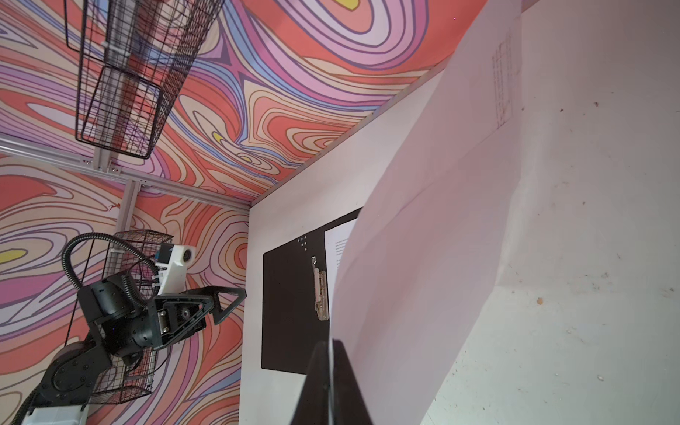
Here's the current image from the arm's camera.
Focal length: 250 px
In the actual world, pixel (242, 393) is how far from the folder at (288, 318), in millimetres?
Best guess: 315mm.
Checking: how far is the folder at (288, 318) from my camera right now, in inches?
Approximately 25.4in.
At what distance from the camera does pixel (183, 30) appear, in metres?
Estimated at 0.404m.
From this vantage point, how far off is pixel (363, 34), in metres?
The depth is 0.447m.
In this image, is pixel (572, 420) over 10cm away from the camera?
Yes
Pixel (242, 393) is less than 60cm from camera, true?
No
